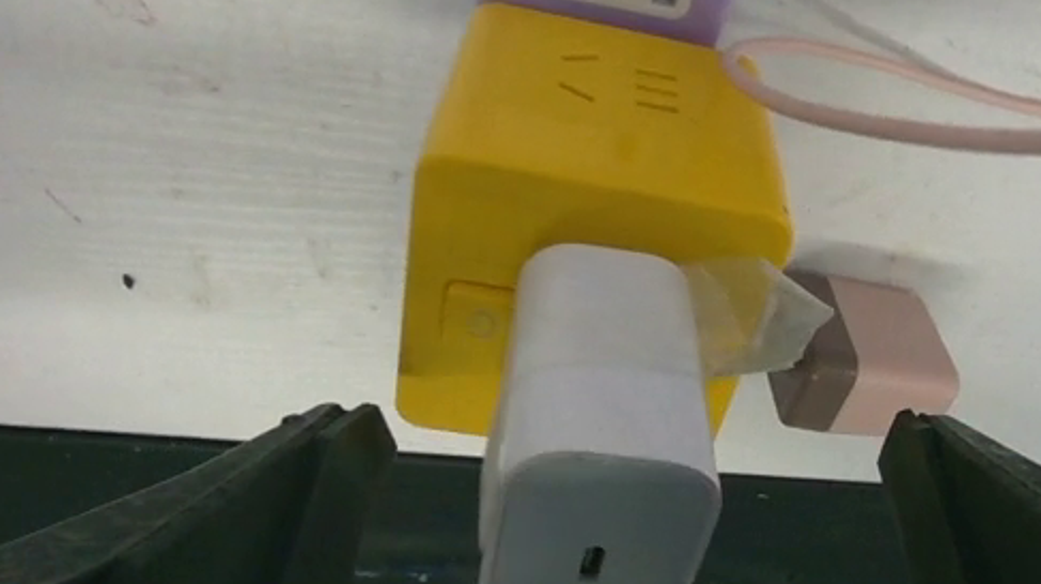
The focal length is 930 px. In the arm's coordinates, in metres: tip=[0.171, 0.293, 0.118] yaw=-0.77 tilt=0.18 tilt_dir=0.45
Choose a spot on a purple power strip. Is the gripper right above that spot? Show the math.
Purple power strip: pixel (695, 28)
Spot straight below the gripper: (628, 420)
Offset right in the image ≈ 0.018 m
Offset up in the image ≈ 0.032 m
Image right, in the arm's axes = (cos(yaw), sin(yaw)) = (cos(-0.77), sin(-0.77)) = (0.718, -0.696)
Image up, in the arm's axes = (-sin(yaw), cos(yaw)) = (0.696, 0.718)
Move = offset right * image right + offset up * image up = 0.018 * (0.718, -0.696) + 0.032 * (0.696, 0.718) = (0.035, 0.010) m
New position = tip + move = (0.171, 0.293) + (0.035, 0.010) = (0.206, 0.303) m
Length of the move = sqrt(0.035^2 + 0.010^2) = 0.036 m
Lined up (within 0.02 m)? 0.036 >= 0.02, so no
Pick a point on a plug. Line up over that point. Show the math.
Plug: pixel (599, 495)
Spot straight below the gripper: (628, 420)
Offset right in the image ≈ -0.005 m
Offset up in the image ≈ 0.019 m (measured in the arm's xy plane; from this camera angle, the point appears below the landing spot)
Image right, in the arm's axes = (cos(yaw), sin(yaw)) = (cos(-0.77), sin(-0.77)) = (0.718, -0.696)
Image up, in the arm's axes = (-sin(yaw), cos(yaw)) = (0.696, 0.718)
Move = offset right * image right + offset up * image up = -0.005 * (0.718, -0.696) + 0.019 * (0.696, 0.718) = (0.010, 0.017) m
New position = tip + move = (0.171, 0.293) + (0.010, 0.017) = (0.181, 0.310) m
Length of the move = sqrt(0.010^2 + 0.017^2) = 0.01972 m
Lined up already (within 0.02 m)? 0.01972 < 0.02, so yes
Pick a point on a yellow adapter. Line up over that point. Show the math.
Yellow adapter: pixel (599, 146)
Spot straight below the gripper: (628, 420)
Offset right in the image ≈ -0.003 m
Offset up in the image ≈ 0.035 m
Image right, in the arm's axes = (cos(yaw), sin(yaw)) = (cos(-0.77), sin(-0.77)) = (0.718, -0.696)
Image up, in the arm's axes = (-sin(yaw), cos(yaw)) = (0.696, 0.718)
Move = offset right * image right + offset up * image up = -0.003 * (0.718, -0.696) + 0.035 * (0.696, 0.718) = (0.022, 0.027) m
New position = tip + move = (0.171, 0.293) + (0.022, 0.027) = (0.193, 0.320) m
Length of the move = sqrt(0.022^2 + 0.027^2) = 0.035 m
Lined up already (within 0.02 m)? 0.035 >= 0.02, so no
